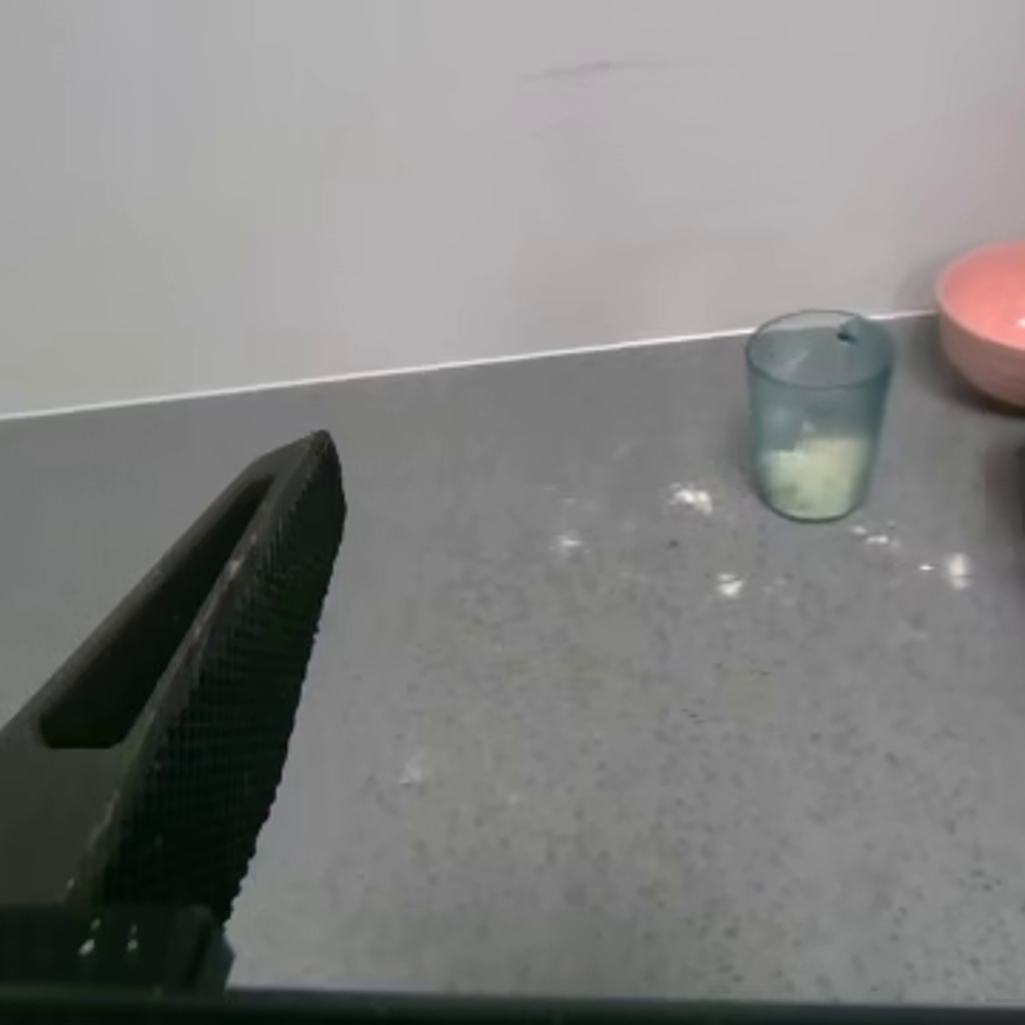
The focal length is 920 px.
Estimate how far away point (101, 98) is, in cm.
62.9
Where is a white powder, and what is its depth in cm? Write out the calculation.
Pixel: (812, 471)
Edge pixels: (764, 478), (861, 478)
Apparent size = 861 - 764 = 97 px
Physical size ≈ 5.8 cm
Depth = focal length × physical size / apparent size = 920 × 5.8 / 97 = 55.0 cm
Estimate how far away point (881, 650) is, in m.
0.501
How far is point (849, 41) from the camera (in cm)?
61.4
